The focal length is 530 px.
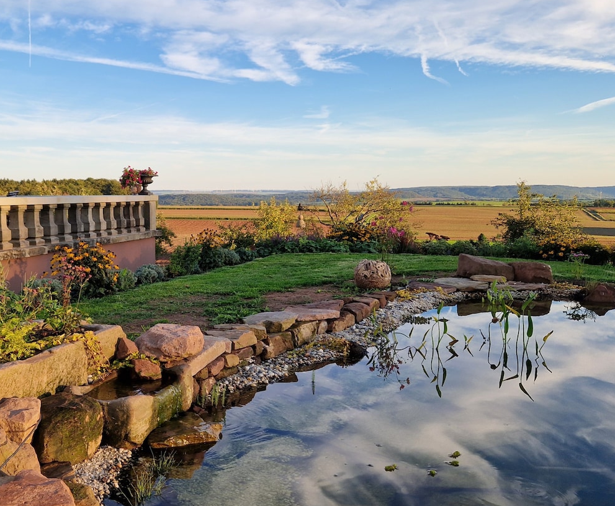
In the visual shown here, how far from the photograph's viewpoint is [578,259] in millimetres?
12927

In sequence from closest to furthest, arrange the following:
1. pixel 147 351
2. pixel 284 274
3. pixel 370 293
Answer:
pixel 147 351 < pixel 370 293 < pixel 284 274

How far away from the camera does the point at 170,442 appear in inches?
171

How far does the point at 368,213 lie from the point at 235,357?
48.5 ft

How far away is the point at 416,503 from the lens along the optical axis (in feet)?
11.7

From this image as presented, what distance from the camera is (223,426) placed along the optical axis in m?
4.79

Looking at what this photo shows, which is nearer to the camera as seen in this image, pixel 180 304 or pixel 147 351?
pixel 147 351

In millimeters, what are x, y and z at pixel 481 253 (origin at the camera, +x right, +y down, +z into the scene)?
(5016, 2, 15090)

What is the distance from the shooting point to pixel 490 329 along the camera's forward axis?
8027mm

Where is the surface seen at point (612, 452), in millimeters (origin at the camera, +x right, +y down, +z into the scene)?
(2546, 1667, 4358)

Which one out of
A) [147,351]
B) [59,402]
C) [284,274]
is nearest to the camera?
[59,402]

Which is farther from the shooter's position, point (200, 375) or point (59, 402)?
point (200, 375)

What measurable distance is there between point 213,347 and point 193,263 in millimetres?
7218

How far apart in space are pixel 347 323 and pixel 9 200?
552 cm

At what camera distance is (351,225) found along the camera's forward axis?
1782cm

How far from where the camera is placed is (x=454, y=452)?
4.30 m

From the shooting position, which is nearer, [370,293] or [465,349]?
[465,349]

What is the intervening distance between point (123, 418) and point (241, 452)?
981 mm

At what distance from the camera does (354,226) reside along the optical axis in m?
17.6

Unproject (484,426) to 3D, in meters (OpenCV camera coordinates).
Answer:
(1.63, 1.60, 4.82)

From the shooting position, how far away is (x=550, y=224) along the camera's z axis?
16.4m

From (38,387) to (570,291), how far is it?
395 inches

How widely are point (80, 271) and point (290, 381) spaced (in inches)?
127
